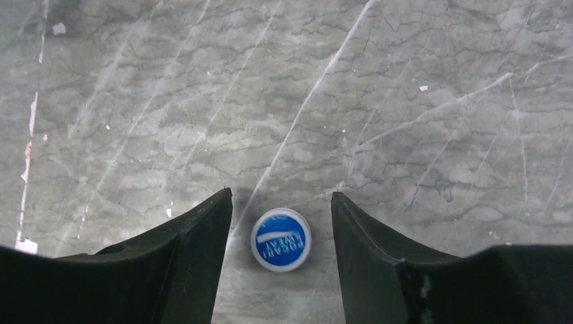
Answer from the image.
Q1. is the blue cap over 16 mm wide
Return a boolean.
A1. True

